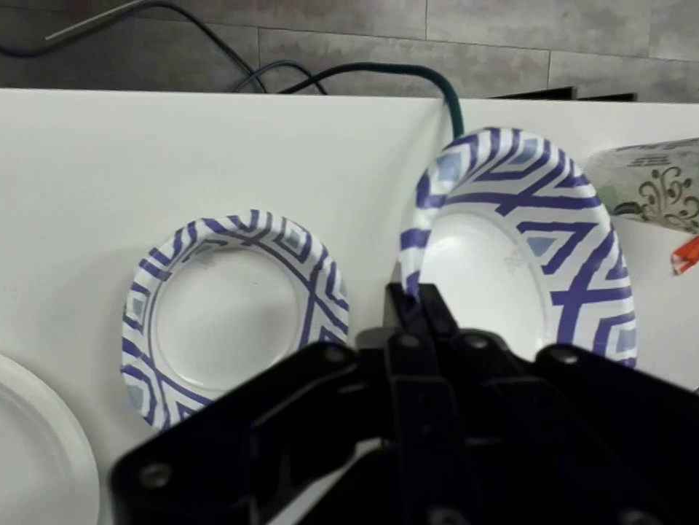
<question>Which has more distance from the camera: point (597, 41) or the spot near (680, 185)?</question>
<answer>Point (597, 41)</answer>
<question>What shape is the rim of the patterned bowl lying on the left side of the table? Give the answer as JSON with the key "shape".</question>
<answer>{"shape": "round"}</answer>
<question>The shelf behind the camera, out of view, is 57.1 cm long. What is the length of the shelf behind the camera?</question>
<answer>57.1 cm</answer>
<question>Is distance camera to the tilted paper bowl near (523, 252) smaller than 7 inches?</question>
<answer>No</answer>
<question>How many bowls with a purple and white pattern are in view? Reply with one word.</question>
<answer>Two</answer>
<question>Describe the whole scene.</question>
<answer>A black gripper reaches over a white table and is at the edge of a tilted paper bowl with a purple geometric pattern. A similar bowl sits to the left, with part of a plain white round dish at the left edge and a patterned container at the right edge. Beyond the table there is a grey floor, with dark cables near the table's far edge.</answer>
